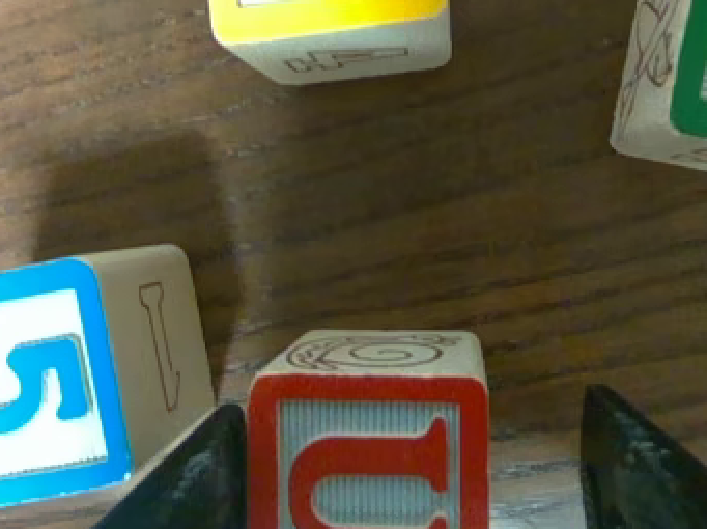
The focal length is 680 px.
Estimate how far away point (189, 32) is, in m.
0.116
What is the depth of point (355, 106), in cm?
11.3
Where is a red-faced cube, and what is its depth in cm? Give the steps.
Position in the image: (370, 399)
Endpoints: (249, 459), (488, 459)
Apparent size = 488 − 249 = 239 px
Real size ≈ 2.9 cm
Distance from the camera = focal length × real size ÷ apparent size = 680 × 2.9 ÷ 239 = 8.3 cm
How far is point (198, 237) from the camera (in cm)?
11.5
